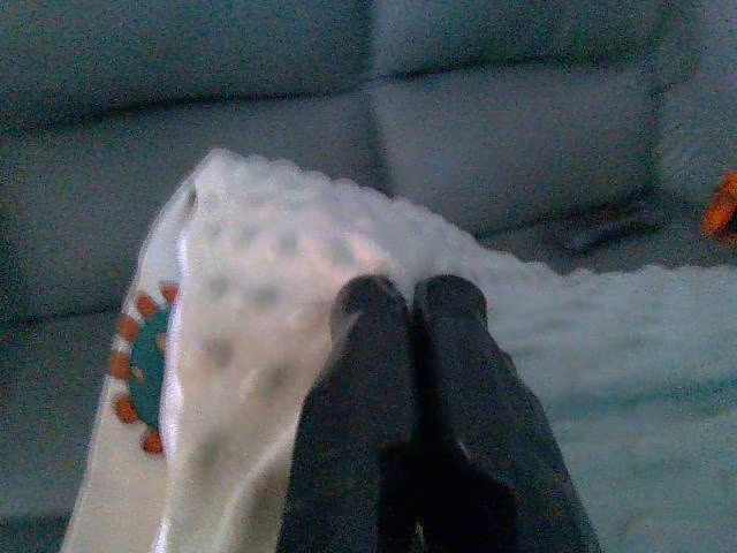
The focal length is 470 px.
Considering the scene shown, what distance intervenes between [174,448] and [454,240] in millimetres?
94

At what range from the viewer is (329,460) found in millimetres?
58

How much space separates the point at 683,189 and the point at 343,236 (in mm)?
960

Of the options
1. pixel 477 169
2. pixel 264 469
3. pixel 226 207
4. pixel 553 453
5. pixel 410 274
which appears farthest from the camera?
pixel 477 169

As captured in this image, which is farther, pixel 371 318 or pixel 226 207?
pixel 226 207

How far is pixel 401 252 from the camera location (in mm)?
112

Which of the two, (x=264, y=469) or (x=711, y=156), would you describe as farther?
(x=711, y=156)

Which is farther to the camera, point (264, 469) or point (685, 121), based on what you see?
point (685, 121)

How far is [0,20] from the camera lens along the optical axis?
1.719 ft

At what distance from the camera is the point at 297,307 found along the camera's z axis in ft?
0.345

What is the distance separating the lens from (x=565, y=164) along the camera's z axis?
2.724ft

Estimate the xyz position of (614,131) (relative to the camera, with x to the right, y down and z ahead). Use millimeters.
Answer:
(442, -270, 856)

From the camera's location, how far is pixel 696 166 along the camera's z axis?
0.852 m

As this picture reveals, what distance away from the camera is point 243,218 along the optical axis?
134 millimetres

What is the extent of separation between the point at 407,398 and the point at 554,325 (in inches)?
2.79

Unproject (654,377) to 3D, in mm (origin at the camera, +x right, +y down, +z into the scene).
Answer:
(64, 22, 107)

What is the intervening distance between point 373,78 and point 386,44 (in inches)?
2.04

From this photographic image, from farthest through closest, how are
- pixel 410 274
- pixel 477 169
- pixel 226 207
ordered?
pixel 477 169 → pixel 226 207 → pixel 410 274

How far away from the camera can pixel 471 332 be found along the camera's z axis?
0.076 metres

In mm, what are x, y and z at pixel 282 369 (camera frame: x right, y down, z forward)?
(-19, 19, 98)

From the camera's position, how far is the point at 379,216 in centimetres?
13.2
